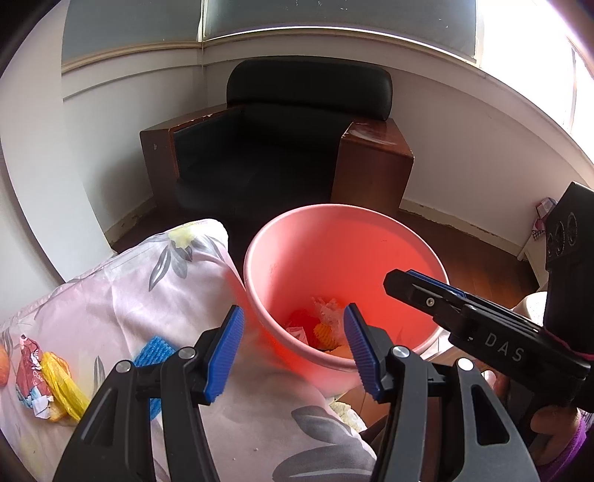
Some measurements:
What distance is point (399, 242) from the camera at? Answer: 29.1 cm
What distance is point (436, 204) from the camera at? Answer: 117.3 cm
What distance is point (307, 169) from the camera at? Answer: 80.7 cm
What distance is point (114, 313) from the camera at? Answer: 19.5 cm
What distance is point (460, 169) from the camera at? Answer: 96.5 cm
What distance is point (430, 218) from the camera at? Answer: 123.3 cm
